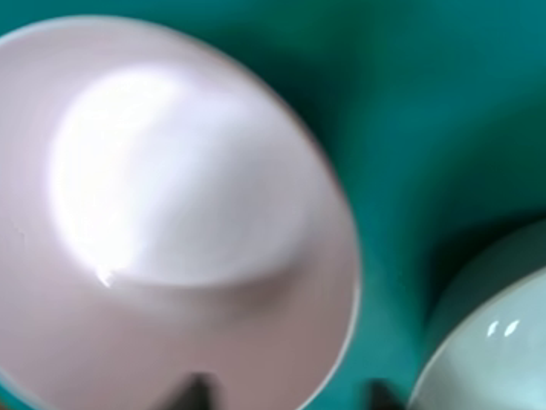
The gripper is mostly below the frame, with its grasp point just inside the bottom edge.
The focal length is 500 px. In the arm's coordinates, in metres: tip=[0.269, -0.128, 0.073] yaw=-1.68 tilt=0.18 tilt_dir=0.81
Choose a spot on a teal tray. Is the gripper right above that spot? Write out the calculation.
Teal tray: at (422, 45)
Going straight down, the gripper lands at: (315, 268)
Gap right in the picture ≈ 0.027 m
Gap up in the picture ≈ 0.064 m
Picture right, in the arm's axes = (cos(yaw), sin(yaw)) = (cos(-1.68), sin(-1.68)) = (-0.109, -0.994)
Picture up, in the arm's axes = (-sin(yaw), cos(yaw)) = (0.994, -0.109)
Move = gap right × picture right + gap up × picture up = 0.027 × (-0.109, -0.994) + 0.064 × (0.994, -0.109) = (0.061, -0.034) m
New position = tip + move = (0.269, -0.128) + (0.061, -0.034) = (0.330, -0.162) m
Distance to move = √(0.061² + (-0.034)²) = 0.070 m
Lined up (within 0.02 m)? 0.070 ≥ 0.02, so no
